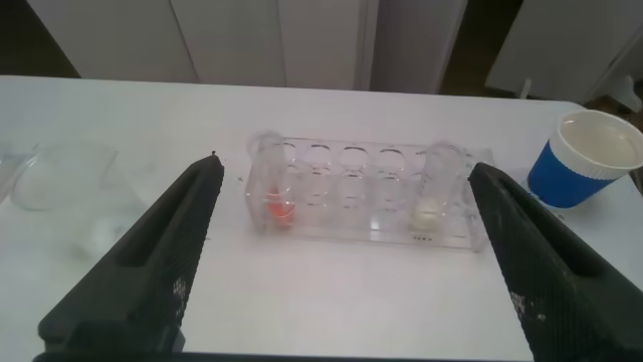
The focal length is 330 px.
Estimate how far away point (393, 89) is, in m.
1.243
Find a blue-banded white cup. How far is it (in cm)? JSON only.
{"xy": [593, 151], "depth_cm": 31.0}
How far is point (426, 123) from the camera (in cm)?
44.4
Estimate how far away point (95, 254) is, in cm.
33.7
